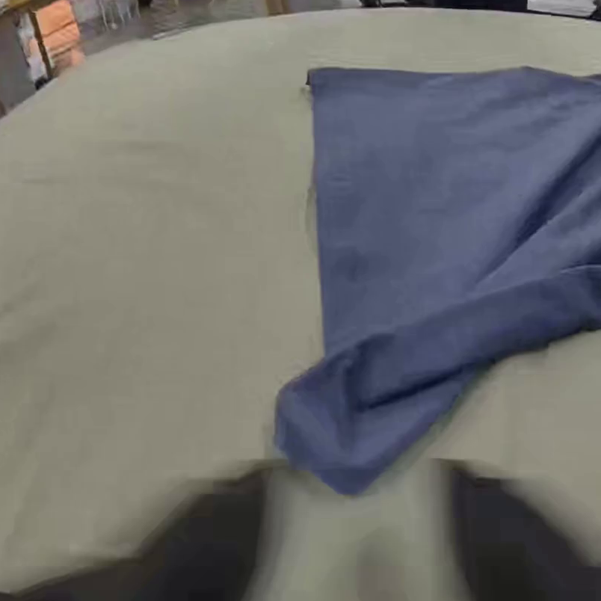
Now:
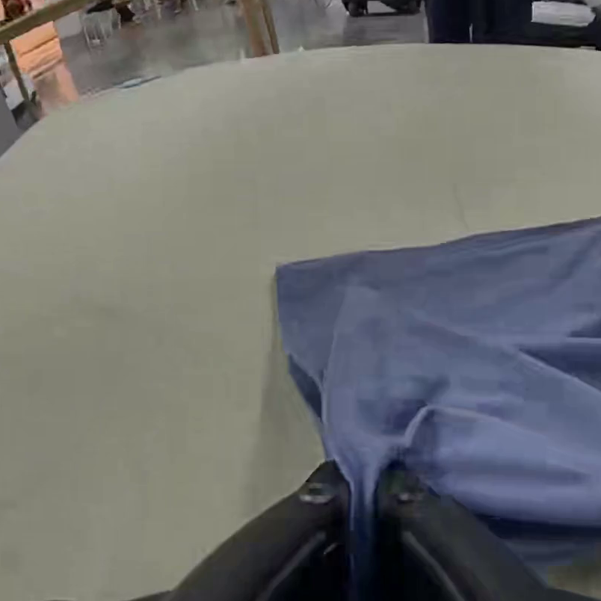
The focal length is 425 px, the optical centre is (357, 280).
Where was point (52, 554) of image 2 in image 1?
[75, 283]
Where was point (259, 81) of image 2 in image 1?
[278, 29]
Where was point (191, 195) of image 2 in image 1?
[221, 88]
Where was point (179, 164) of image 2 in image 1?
[210, 75]
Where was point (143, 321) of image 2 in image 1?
[181, 148]
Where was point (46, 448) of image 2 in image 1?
[86, 223]
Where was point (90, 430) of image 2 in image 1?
[128, 206]
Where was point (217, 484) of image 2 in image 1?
[232, 217]
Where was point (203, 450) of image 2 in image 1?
[223, 201]
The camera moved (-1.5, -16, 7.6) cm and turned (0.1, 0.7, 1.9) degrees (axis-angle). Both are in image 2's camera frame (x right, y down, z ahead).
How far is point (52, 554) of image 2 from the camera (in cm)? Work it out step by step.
Match in image 1: (75, 283)
Lens distortion: too large to triangulate
Estimated depth: about 18.1 cm
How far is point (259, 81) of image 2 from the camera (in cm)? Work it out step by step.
Match in image 1: (278, 29)
Lens distortion: too large to triangulate
Estimated depth: about 72.7 cm
